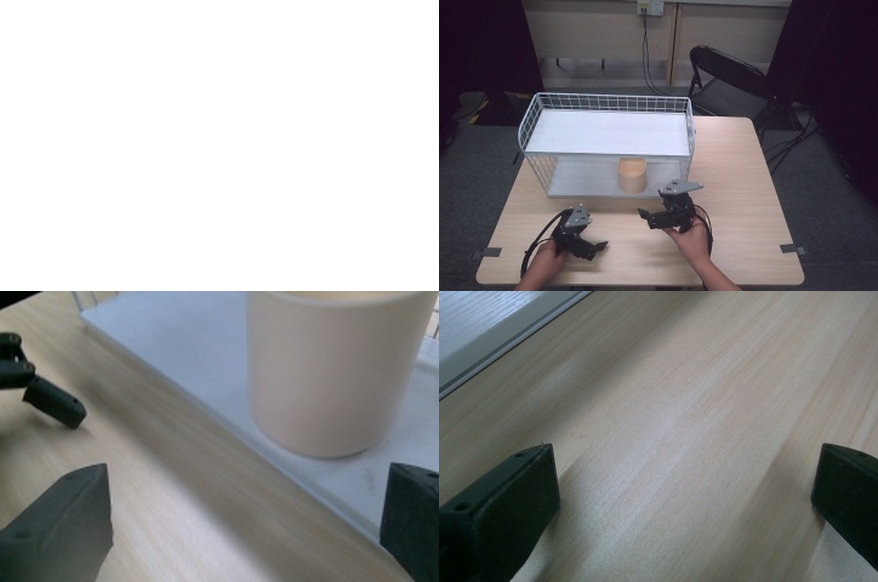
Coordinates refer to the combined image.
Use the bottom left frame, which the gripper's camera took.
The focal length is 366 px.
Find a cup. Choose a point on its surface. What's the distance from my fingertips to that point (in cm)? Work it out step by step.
Where the fingertips would meet: pixel (242, 482), depth ≈ 11.2 cm
Cup: pixel (341, 353), depth ≈ 14.9 cm
Ahead = object depth − fingertip depth = 14.9 − 11.2 = 3.7 cm
Right of the fingertips ≈ 4.3 cm
Down from the fingertips ≈ -5.1 cm
Distance = √(ahead² + right² + down²) = √(3.7² + 4.3² + (-5.1)²) = 7.6 cm
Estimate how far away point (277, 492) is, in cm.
20.8
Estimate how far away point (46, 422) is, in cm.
27.0
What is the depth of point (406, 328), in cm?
14.5
